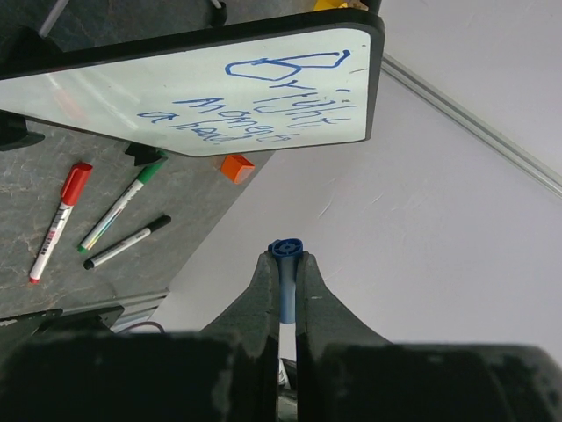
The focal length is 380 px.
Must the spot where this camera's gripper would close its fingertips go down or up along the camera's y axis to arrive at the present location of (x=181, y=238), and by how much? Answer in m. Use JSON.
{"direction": "down", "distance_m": 0.031}

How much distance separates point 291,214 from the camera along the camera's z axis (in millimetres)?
847

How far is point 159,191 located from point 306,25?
397mm

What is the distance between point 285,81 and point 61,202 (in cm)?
25.2

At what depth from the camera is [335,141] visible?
40.4 centimetres

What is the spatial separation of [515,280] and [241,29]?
0.851 meters

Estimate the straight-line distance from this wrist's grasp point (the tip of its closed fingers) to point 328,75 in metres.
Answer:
0.100

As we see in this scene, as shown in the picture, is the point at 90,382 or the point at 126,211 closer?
the point at 90,382

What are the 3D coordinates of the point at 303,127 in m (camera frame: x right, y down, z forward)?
(0.019, -0.071, 0.326)

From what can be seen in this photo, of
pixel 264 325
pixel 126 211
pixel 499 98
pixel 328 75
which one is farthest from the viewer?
pixel 499 98

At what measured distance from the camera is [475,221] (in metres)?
0.810

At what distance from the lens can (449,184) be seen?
2.711 feet

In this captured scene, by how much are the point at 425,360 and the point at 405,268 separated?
0.825 metres

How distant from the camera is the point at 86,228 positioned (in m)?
0.412

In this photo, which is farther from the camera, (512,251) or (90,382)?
(512,251)

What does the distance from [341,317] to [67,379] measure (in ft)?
0.201

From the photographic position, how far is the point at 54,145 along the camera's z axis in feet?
0.976

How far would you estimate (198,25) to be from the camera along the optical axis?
13.61 inches

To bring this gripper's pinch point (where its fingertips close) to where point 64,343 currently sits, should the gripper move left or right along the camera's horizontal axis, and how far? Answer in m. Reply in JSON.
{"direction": "left", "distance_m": 0.024}

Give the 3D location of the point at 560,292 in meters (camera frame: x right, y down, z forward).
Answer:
(0.592, 0.172, 0.775)

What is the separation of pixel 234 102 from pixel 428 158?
0.705 meters

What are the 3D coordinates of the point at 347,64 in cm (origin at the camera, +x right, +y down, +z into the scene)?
(3.1, -6.9, 17.8)

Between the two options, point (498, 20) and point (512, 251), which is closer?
point (498, 20)

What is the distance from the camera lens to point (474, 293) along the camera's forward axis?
2.593 feet

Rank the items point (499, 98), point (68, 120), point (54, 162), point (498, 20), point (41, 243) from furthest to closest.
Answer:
point (499, 98), point (498, 20), point (41, 243), point (54, 162), point (68, 120)

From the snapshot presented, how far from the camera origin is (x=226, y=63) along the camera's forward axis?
0.557ft

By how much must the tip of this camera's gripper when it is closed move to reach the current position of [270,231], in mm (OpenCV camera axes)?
(-25, 26, 696)
